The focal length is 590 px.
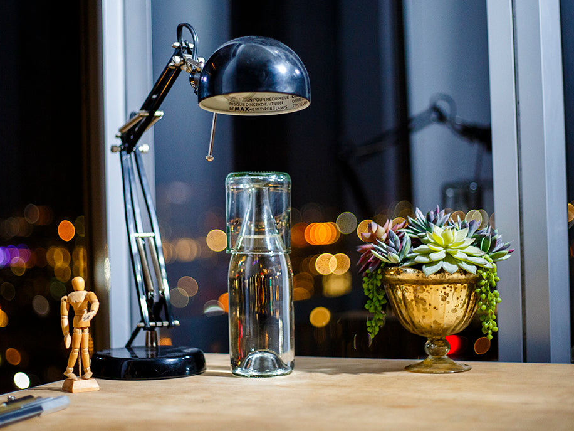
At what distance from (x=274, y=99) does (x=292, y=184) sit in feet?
1.27

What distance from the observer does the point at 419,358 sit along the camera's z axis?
133 cm

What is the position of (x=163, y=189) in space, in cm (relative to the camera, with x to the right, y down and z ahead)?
(-34, -7, 160)

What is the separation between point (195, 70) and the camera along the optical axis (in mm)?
1134

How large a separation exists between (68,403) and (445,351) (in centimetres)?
68

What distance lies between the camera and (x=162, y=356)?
3.72ft

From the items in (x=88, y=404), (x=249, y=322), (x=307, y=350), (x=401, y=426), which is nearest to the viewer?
(x=401, y=426)

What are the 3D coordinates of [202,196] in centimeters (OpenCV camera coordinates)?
(-22, -5, 157)

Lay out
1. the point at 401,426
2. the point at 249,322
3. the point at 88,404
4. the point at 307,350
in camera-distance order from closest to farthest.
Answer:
the point at 401,426 → the point at 88,404 → the point at 249,322 → the point at 307,350

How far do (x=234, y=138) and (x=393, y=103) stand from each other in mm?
424

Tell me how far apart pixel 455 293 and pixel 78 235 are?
0.96 metres

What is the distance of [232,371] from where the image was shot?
1143 mm

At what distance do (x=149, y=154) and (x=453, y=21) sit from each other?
837 millimetres

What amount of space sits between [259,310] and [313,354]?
1.09 ft

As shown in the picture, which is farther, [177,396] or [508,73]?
[508,73]

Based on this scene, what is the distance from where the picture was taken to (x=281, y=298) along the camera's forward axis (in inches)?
45.4

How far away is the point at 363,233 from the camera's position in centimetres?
115

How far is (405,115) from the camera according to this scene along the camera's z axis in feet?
4.52

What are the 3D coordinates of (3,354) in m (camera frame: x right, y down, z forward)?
(-0.63, 0.31, 1.31)

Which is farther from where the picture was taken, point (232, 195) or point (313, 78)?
point (313, 78)

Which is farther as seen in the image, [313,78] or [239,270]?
[313,78]

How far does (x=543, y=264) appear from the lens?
121cm

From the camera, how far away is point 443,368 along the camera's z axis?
110 cm
